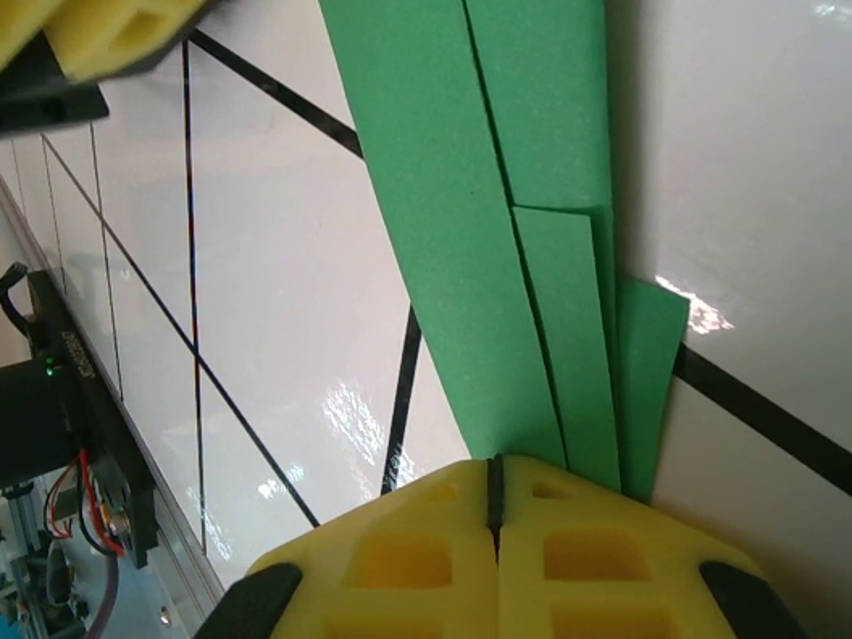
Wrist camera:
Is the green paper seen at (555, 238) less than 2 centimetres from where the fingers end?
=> No
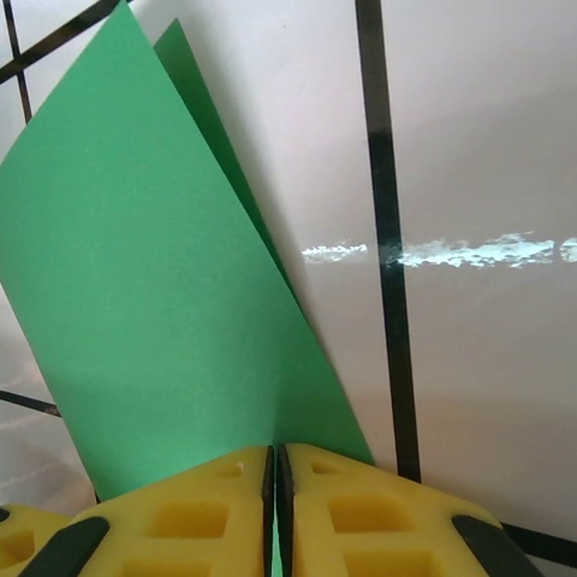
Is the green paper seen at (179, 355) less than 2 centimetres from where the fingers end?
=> No
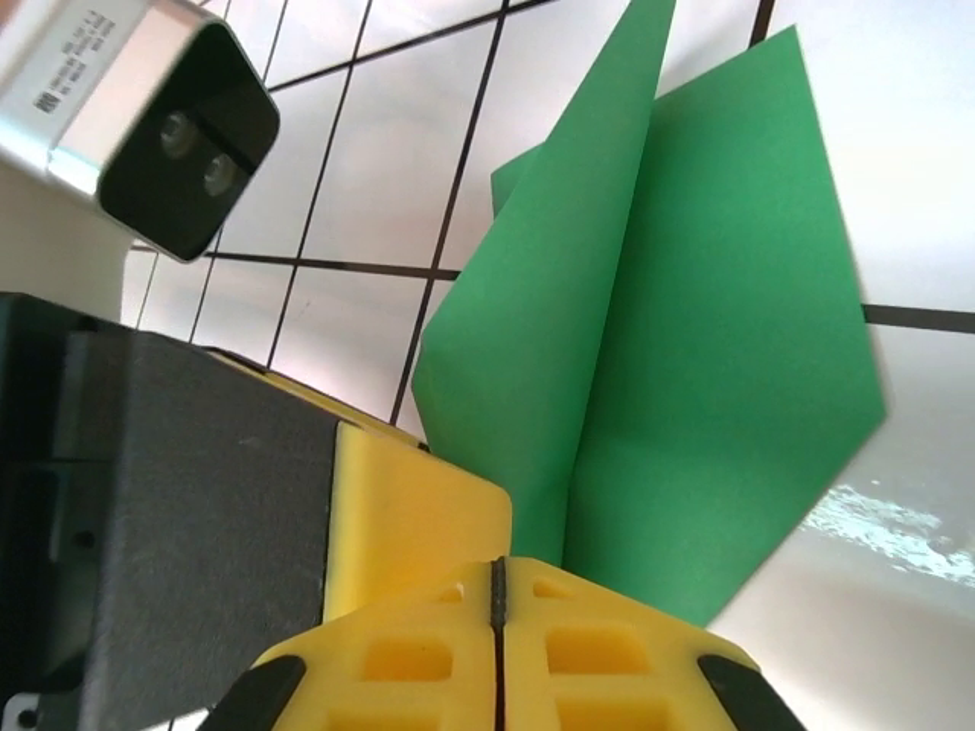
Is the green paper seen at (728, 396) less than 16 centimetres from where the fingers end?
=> Yes
